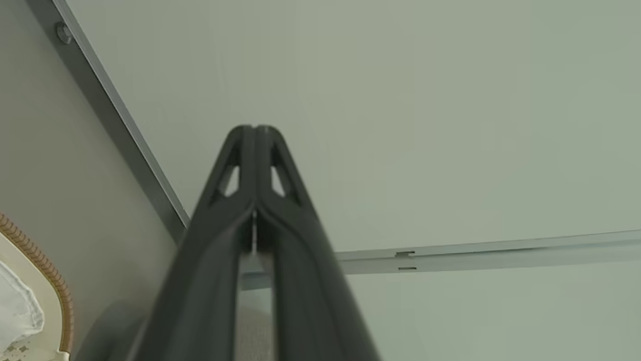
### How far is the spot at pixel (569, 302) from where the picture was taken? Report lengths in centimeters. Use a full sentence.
The estimated depth of the spot at pixel (569, 302) from the camera is 100.3 cm.

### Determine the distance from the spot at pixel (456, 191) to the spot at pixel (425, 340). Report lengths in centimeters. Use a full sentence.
The actual distance between the spot at pixel (456, 191) and the spot at pixel (425, 340) is close to 48.8 cm.

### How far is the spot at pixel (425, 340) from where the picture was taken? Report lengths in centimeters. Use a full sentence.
The z-distance from the camera to the spot at pixel (425, 340) is 114.1 cm.

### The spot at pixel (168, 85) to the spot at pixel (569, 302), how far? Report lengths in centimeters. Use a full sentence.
Measured in 3D, the distance from the spot at pixel (168, 85) to the spot at pixel (569, 302) is 88.8 cm.

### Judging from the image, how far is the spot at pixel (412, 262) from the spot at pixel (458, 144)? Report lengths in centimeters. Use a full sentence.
As the crow flies, the spot at pixel (412, 262) to the spot at pixel (458, 144) is 31.1 cm.

